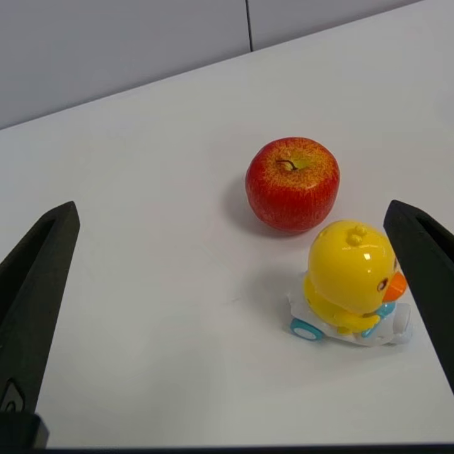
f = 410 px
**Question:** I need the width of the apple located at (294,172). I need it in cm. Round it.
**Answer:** Around 8 centimeters across.

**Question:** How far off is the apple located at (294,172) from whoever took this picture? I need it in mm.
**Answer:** Looks like 335 millimeters.

